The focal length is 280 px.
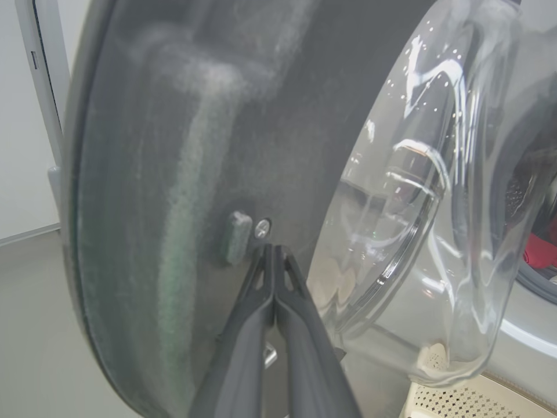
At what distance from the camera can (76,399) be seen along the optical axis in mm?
420

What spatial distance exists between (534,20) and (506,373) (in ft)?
1.692

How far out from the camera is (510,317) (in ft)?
1.461

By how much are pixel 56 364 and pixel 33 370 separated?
0.035 meters

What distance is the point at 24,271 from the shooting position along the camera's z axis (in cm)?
61.6

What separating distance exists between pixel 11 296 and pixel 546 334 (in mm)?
987

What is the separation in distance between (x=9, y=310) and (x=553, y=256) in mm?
964

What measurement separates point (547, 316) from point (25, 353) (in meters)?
0.868

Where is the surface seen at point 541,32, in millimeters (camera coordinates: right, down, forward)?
(309, -208, 331)

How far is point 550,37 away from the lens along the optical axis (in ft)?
1.088

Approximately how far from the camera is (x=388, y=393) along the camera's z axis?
0.516 metres

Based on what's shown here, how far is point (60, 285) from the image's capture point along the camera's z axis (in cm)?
60.7

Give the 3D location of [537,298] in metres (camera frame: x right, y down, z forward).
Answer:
(0.392, 0.135, 0.419)

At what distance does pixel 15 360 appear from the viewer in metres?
0.451

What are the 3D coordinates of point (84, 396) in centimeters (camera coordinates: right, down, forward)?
(-31.6, 30.6, 42.5)

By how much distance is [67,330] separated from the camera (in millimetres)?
517

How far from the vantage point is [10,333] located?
48.8 centimetres

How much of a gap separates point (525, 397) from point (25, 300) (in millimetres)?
961
